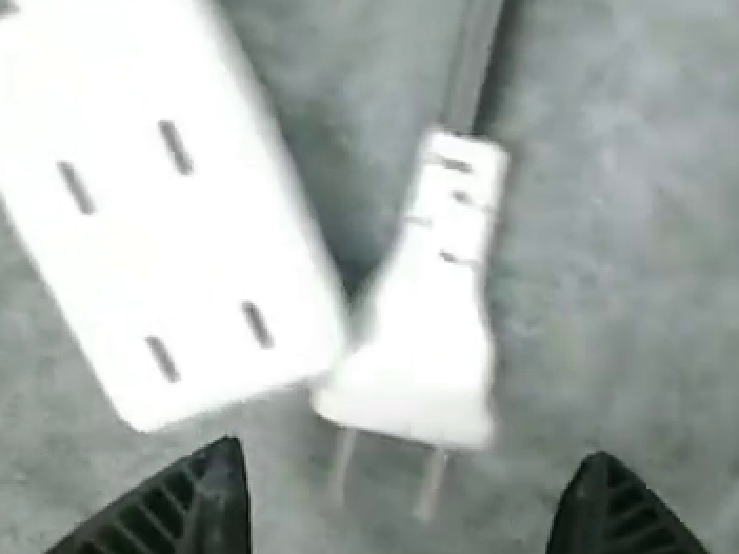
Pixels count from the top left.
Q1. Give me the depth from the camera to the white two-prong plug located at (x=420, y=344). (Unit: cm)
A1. 13.4 cm

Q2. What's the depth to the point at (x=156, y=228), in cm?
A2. 11.8 cm

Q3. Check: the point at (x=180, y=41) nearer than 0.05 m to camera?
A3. No

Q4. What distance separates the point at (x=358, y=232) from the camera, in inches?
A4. 5.3 in

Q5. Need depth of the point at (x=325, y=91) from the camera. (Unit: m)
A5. 0.127 m

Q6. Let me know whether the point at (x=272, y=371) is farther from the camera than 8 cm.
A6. Yes

